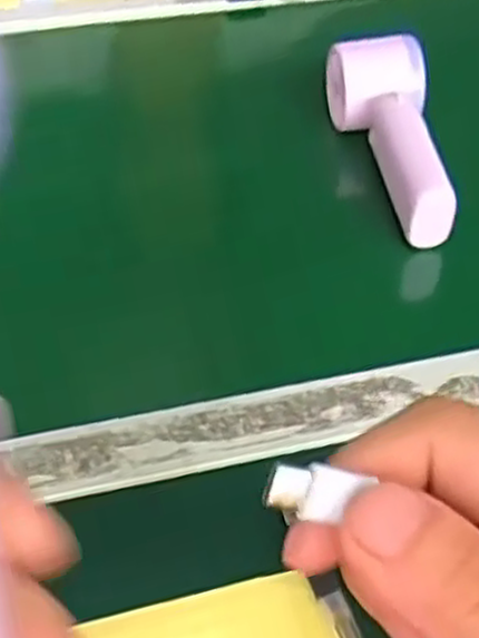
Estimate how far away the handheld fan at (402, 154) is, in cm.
52.8
